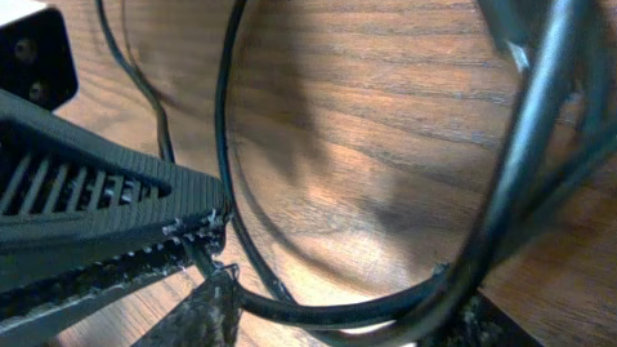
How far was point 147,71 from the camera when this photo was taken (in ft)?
0.747

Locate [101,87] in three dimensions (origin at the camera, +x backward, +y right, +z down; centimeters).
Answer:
(-27.3, -13.5, -5.6)

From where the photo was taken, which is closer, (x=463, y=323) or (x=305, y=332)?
(x=463, y=323)

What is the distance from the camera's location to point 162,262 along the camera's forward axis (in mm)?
116

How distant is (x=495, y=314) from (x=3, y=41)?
0.556 feet

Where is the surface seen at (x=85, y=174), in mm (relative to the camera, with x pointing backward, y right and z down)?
(-119, -62, 0)

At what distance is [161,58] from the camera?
216mm

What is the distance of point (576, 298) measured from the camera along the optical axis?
89mm

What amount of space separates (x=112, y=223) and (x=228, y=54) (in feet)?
0.300

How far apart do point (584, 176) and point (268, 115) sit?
105 millimetres

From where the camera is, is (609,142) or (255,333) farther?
(255,333)

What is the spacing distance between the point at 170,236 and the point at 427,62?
0.276ft

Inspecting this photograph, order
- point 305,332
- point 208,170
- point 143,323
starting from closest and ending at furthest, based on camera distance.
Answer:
point 305,332 < point 208,170 < point 143,323

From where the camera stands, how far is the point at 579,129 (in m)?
0.087

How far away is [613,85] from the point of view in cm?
8.2

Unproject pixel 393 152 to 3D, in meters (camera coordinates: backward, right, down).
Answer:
(-0.120, 0.025, -0.006)

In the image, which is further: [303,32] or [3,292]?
[303,32]

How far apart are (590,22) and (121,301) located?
0.265m

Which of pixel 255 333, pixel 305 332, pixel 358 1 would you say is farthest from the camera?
pixel 255 333

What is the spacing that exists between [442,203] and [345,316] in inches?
1.53

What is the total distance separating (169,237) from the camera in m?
0.115

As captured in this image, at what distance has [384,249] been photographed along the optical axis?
124 millimetres

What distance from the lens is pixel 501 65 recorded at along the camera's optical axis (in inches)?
3.85
